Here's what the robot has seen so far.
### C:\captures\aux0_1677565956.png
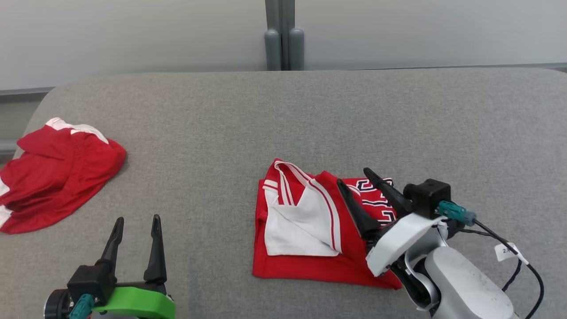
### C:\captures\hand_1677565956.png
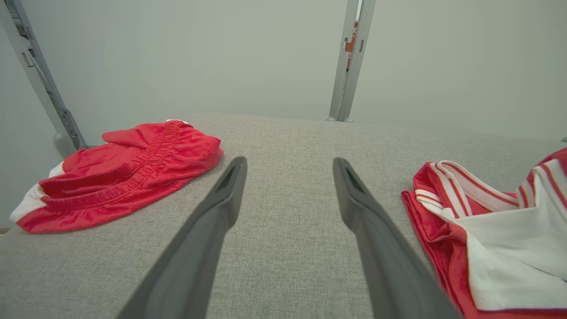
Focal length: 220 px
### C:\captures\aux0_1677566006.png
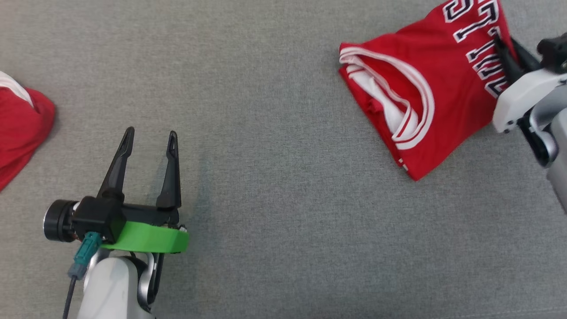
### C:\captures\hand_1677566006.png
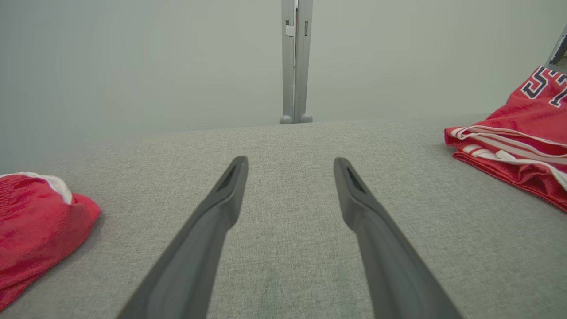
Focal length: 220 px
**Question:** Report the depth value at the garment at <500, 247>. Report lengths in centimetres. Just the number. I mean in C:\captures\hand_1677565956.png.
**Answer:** 19.0

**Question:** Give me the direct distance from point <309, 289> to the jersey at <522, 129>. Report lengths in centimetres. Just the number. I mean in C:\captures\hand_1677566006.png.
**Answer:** 28.7

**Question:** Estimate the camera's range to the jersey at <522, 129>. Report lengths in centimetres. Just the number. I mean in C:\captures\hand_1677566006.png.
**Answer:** 22.6

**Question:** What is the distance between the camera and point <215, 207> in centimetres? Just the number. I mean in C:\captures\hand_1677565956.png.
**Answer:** 7.6

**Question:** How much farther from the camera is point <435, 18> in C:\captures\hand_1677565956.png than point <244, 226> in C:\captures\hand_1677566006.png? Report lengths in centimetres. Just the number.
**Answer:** 42.4

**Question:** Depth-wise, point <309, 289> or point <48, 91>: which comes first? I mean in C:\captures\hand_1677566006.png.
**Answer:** point <309, 289>

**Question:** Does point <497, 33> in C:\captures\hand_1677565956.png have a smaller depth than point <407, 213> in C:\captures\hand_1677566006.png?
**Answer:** No

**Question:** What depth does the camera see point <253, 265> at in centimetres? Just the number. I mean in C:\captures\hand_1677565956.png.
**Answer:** 18.9

